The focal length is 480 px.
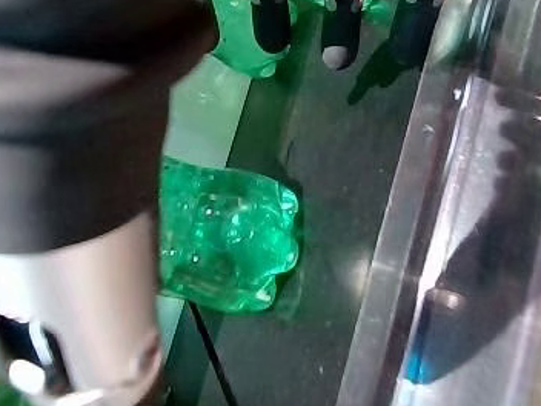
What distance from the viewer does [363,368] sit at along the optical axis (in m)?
0.14

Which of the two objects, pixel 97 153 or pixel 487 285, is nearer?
pixel 97 153

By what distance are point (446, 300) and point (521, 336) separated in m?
0.02

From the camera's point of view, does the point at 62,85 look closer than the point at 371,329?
Yes

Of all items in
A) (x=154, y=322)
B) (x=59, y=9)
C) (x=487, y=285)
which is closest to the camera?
(x=59, y=9)

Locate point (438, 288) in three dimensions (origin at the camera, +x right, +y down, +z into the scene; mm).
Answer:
(42, 21, 124)

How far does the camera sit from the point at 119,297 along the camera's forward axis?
72 mm

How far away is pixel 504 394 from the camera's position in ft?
0.34

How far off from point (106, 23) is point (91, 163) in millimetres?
17

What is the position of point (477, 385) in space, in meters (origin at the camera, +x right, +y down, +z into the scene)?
(0.045, 0.040, 0.110)

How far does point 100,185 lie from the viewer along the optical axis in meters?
0.06

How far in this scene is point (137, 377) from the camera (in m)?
0.08

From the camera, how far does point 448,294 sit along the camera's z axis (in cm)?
12.1

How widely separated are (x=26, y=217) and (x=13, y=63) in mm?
20

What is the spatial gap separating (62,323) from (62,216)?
0.060 ft

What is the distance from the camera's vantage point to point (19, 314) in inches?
2.73

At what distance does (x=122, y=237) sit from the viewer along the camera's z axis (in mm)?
67

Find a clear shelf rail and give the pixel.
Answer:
(515, 151)
